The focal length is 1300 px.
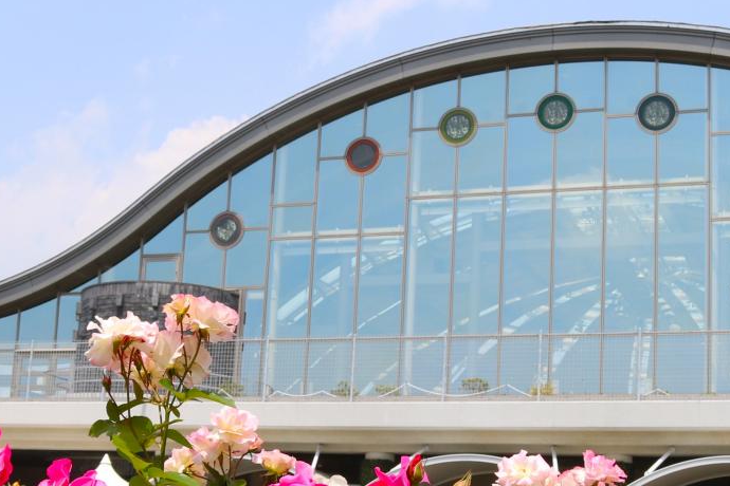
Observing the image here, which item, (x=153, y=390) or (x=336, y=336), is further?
(x=336, y=336)

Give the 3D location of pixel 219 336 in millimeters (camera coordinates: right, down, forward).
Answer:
(-294, 189, 2616)

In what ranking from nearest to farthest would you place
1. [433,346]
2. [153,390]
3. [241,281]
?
[153,390]
[433,346]
[241,281]

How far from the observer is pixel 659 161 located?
24410 mm

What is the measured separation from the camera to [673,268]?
23.7 m

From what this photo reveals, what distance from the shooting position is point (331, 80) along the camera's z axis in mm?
26186

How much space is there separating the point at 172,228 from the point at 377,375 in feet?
27.4

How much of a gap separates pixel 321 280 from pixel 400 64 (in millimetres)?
4523

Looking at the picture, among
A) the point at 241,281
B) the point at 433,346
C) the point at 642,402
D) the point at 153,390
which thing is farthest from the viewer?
the point at 241,281

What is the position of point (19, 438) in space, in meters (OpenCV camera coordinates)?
(-5.66, 3.21, 21.11)

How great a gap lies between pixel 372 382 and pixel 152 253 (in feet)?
28.0

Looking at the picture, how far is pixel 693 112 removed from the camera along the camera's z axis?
24.6m

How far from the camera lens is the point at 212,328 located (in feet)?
8.45

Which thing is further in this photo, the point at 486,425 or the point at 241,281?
the point at 241,281

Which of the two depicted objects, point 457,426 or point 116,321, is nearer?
point 116,321

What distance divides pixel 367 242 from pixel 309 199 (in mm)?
1673

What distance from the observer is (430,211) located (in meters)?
25.3

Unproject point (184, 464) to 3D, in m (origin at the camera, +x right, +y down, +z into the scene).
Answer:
(-0.42, 0.52, 3.00)

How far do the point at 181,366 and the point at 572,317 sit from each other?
857 inches

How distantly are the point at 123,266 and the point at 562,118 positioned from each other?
31.6ft

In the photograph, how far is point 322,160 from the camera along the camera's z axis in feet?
87.0

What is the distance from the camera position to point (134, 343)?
8.25ft

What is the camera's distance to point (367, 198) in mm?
25898
